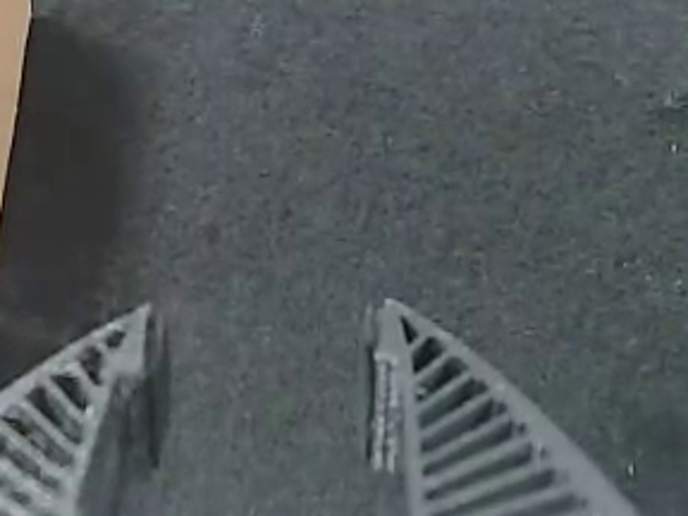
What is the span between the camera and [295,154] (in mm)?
294

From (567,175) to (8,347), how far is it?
0.149m

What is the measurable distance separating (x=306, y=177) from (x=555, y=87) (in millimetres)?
75

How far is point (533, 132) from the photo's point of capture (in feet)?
0.975

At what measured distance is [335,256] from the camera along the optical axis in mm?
277

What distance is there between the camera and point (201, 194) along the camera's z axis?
0.287 meters

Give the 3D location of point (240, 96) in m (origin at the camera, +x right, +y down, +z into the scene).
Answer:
(-0.029, -0.046, 0.305)

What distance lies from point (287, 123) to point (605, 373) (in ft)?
0.347

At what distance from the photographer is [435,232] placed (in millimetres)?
281

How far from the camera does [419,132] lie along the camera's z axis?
0.975 feet

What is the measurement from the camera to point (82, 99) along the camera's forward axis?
0.305 m

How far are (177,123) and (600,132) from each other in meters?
0.115

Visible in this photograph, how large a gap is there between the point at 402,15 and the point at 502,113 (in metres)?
0.046

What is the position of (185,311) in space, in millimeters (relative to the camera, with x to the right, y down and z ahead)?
(-39, 13, 269)

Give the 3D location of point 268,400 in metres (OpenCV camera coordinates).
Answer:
(-0.018, 0.033, 0.258)

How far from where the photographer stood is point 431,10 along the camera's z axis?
1.056ft

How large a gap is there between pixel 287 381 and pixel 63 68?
0.396 feet

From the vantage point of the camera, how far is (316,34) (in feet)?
1.041
